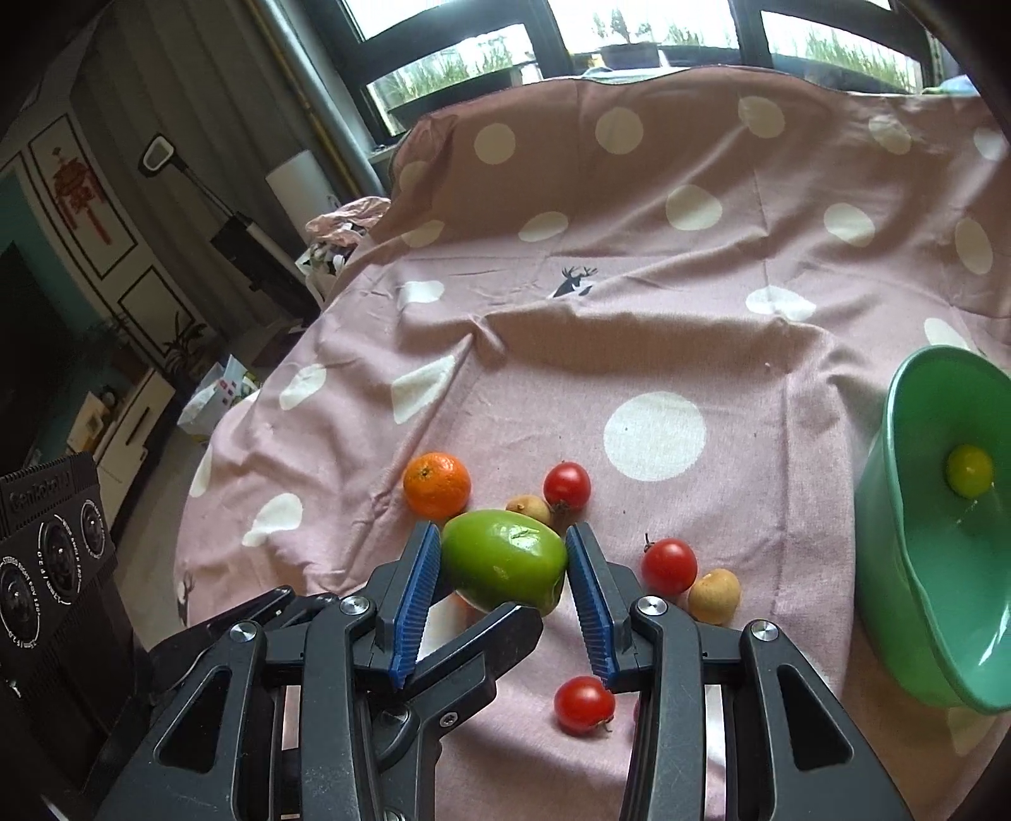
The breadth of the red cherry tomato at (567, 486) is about 27 mm.
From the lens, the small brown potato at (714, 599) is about 151 mm away.
